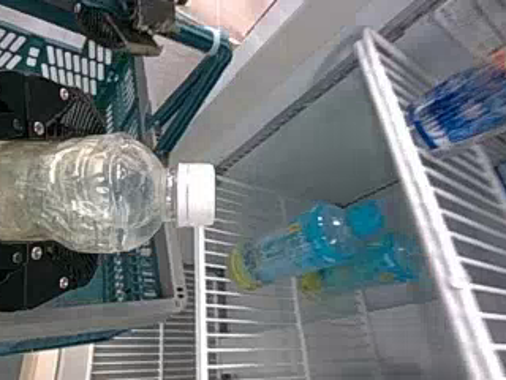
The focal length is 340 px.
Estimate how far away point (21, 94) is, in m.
0.129
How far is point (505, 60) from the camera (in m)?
0.216
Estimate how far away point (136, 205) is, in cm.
14.5
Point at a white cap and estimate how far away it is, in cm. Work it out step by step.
Location: (195, 174)
Endpoints: (196, 163), (196, 225)
Size in pixels = 225 - 163 = 62 px
Physical size ≈ 2.8 cm
Depth = focal length * physical size / size in pixels = 340 * 2.8 / 62 = 15.4 cm
